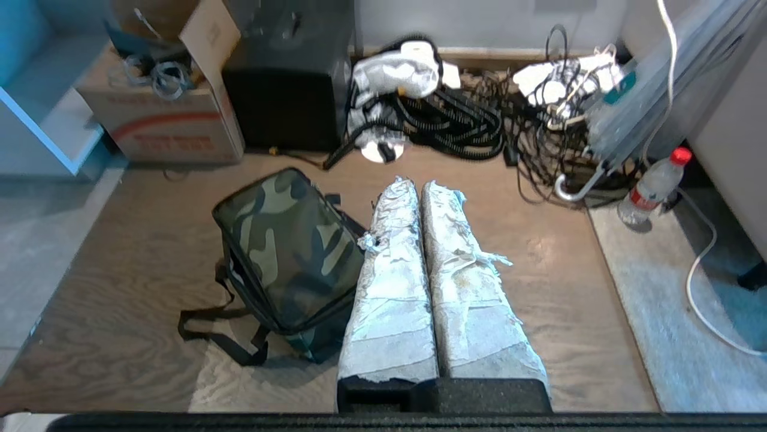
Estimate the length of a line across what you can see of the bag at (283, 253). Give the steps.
Actual span: about 37.2 cm
Edges: (249, 365), (307, 178)
Span in pixels = sqrt((307 - 249)^2 + (365 - 178)^2) = 196 px
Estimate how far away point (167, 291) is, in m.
0.818
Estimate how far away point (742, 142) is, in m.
0.758
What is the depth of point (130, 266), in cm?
85.6
